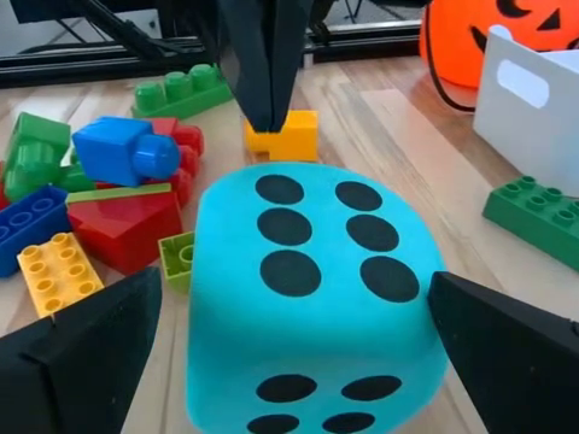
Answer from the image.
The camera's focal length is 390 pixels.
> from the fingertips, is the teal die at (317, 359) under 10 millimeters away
no
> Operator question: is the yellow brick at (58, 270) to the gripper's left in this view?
yes
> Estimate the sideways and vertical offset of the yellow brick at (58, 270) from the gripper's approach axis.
left by 118 millimeters, then down by 43 millimeters
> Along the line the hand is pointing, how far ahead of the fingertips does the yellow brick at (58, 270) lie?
around 89 millimeters
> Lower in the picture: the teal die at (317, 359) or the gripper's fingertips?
the teal die at (317, 359)
